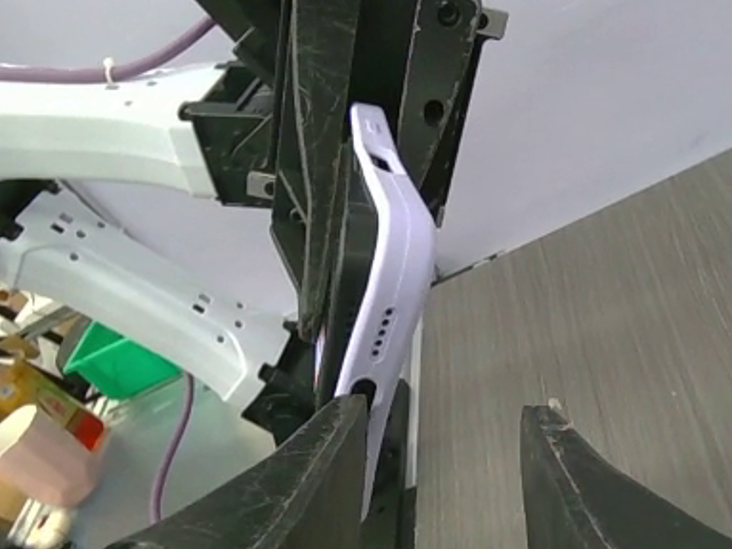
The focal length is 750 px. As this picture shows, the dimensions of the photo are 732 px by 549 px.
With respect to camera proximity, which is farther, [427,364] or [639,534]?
[427,364]

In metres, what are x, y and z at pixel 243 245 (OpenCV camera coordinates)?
(-0.137, -0.031, 0.884)

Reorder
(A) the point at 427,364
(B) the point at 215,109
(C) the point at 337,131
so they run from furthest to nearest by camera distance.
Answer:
(A) the point at 427,364
(B) the point at 215,109
(C) the point at 337,131

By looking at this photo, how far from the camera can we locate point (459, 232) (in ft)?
2.763

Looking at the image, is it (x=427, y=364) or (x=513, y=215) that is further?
(x=513, y=215)

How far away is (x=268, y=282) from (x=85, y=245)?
39.6cm

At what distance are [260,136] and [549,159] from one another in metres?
0.463

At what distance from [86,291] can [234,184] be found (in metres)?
0.169

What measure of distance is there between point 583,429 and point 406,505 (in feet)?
0.508

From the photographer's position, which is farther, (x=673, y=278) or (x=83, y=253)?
(x=673, y=278)

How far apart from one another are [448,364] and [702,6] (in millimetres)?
405

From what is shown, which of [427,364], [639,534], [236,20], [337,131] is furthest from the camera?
[427,364]

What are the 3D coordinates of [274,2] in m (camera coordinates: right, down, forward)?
(-0.039, -0.117, 0.339)

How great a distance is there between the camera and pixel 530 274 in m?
0.720

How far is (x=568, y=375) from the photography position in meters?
0.585

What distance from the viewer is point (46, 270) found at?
0.512 meters

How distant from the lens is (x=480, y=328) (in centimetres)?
70.0

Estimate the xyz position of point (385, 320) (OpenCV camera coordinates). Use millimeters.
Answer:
(4, 9, 148)

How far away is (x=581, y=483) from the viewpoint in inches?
3.74

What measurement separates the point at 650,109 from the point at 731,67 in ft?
0.272

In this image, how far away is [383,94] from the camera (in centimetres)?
26.8

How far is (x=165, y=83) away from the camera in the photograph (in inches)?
16.48

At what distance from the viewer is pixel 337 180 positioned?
24.5 cm
